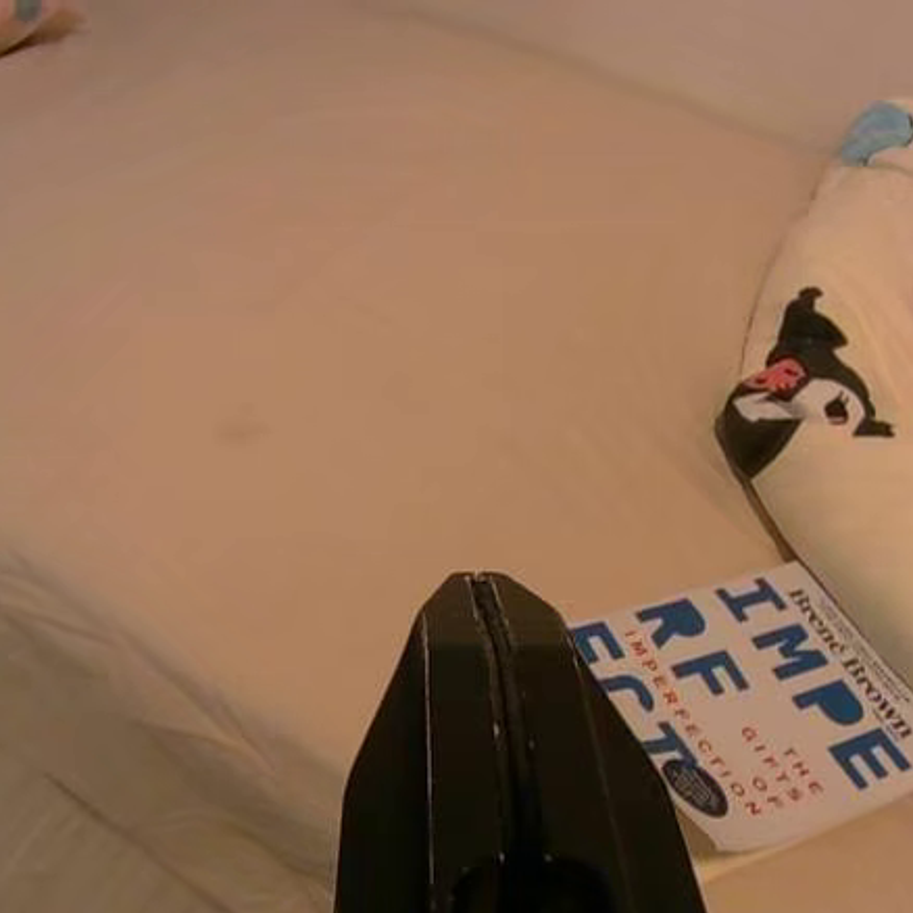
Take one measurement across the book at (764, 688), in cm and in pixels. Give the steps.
True size ~ 12.9 cm
Edges: (702, 588), (847, 819)
Size in the image = sqrt((847 - 702)**2 + (819 - 588)**2) = 273 px
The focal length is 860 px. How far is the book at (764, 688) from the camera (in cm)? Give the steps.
Depth = focal length * true size / size in the image = 860 * 12.9 / 273 = 40.6 cm
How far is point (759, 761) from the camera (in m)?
0.395
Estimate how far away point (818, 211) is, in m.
0.708
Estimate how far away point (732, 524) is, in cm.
50.1
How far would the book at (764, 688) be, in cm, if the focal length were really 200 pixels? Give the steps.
Depth = focal length * true size / size in the image = 200 * 12.9 / 273 = 9.5 cm
